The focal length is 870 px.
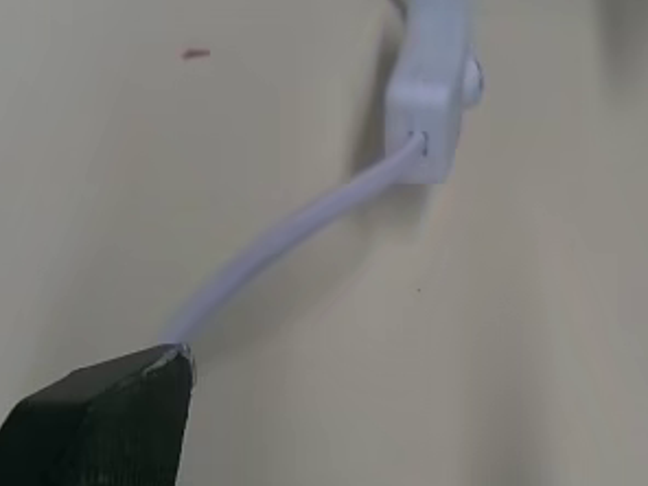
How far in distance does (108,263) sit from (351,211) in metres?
0.055

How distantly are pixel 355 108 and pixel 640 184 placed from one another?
2.95 inches

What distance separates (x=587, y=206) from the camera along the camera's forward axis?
0.208m

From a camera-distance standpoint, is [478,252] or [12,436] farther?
[478,252]

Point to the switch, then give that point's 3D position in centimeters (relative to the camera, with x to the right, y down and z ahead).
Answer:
(432, 82), at (2.3, -3.4, 18.2)

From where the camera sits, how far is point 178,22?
233 millimetres

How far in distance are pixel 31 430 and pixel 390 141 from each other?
0.414 ft

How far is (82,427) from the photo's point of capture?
74 mm

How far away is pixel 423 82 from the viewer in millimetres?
182

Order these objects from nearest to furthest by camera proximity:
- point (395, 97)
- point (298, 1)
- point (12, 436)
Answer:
point (12, 436), point (395, 97), point (298, 1)

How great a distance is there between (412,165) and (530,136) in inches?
1.92

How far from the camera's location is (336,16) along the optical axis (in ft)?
0.784

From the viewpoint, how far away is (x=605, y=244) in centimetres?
20.3

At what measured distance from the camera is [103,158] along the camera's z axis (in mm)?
208

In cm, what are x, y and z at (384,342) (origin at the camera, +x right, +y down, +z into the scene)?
(1.3, 2.2, 18.6)

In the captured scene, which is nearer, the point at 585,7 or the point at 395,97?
the point at 395,97

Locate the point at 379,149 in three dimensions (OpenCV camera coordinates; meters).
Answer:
(0.014, -0.023, 0.215)

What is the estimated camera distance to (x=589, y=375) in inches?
7.23
